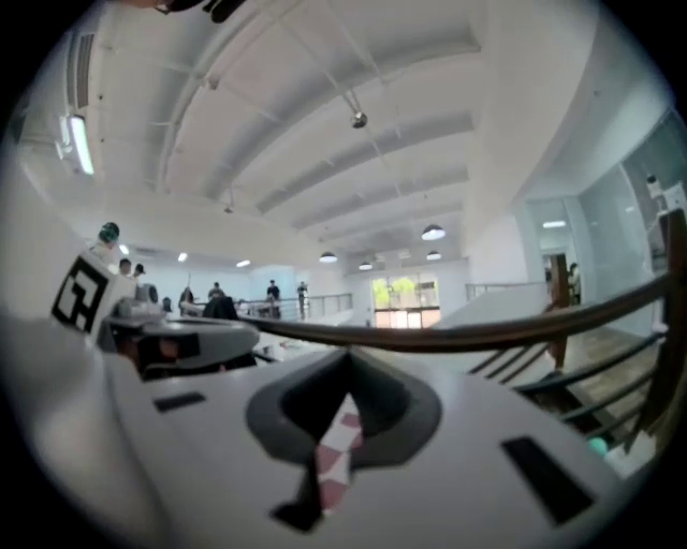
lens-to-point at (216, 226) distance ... 3.62 meters.
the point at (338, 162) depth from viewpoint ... 3.25 meters.
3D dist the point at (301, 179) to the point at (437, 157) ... 3.28 meters.
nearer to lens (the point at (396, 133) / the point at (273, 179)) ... The point at (396, 133).
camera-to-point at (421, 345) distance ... 0.44 meters.
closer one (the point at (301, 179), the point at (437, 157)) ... The point at (437, 157).
